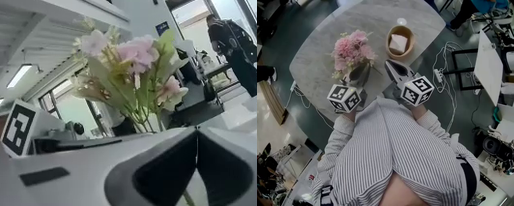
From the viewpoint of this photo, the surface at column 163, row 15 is 3.02 meters away.
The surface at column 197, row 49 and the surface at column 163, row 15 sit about 1.19 meters from each other.
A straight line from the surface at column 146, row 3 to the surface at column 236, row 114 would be 3.60 meters long.
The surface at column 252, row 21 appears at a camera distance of 2.23 meters.
